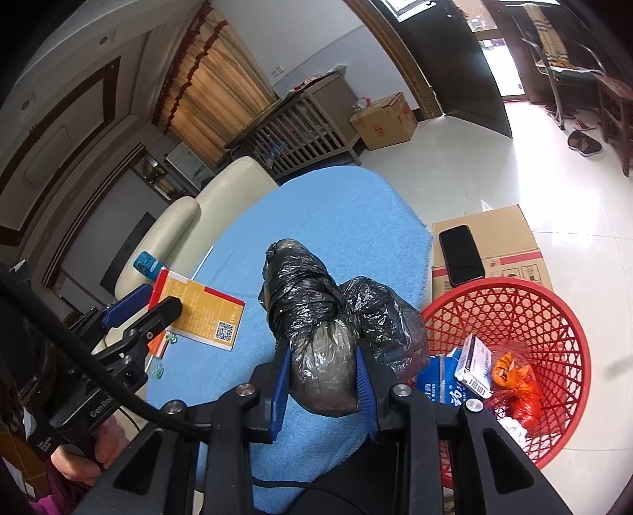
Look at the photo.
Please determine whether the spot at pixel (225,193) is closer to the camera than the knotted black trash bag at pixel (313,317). no
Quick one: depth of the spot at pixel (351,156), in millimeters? 1972 millimeters
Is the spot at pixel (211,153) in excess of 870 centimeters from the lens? no
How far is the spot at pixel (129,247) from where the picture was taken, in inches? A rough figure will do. 132 inches
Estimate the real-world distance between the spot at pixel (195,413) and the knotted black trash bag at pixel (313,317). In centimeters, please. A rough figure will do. 7 centimeters
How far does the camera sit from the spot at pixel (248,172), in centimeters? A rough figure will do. 102 centimeters
